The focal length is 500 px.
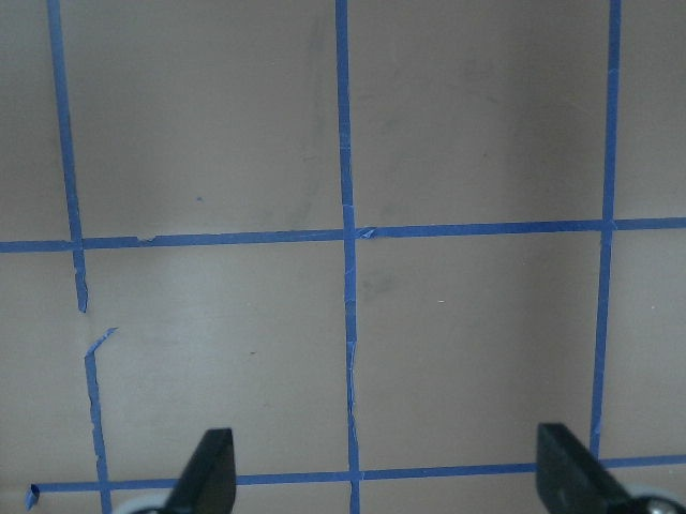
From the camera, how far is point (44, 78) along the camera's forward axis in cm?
42.3

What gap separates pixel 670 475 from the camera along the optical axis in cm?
49.0

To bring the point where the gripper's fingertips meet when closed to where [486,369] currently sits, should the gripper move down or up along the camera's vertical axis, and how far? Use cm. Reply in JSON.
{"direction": "down", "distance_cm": 4.7}

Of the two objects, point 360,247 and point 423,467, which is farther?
point 423,467

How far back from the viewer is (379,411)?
0.474 meters

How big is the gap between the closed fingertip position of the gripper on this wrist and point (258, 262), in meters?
0.308

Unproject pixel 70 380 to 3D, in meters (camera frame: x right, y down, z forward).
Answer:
(-0.255, 0.114, 0.462)

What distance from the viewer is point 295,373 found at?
46.6 cm

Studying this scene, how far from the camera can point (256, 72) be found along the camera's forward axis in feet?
1.395

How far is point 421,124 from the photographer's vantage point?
0.435m

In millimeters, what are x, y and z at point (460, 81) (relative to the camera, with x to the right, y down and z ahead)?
(100, -153, 430)

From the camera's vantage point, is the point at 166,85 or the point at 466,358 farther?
the point at 466,358

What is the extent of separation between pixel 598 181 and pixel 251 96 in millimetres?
316

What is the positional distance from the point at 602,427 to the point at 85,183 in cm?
53.3

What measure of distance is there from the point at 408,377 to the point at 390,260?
0.371 ft

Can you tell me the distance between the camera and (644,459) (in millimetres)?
487

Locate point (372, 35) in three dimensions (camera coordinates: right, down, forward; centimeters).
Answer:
(2.4, -19.0, 42.2)

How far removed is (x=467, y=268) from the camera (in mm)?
455

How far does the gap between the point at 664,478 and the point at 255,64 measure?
553 millimetres

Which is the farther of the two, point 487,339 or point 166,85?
point 487,339

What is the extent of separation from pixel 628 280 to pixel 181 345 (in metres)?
0.418

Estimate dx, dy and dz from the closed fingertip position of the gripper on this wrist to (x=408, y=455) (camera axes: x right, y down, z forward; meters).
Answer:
(0.050, 0.133, 0.321)

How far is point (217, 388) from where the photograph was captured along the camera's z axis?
1.531 ft

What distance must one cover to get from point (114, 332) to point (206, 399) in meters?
0.105

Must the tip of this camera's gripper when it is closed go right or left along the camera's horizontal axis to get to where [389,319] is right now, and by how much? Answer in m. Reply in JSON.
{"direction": "right", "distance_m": 0.030}
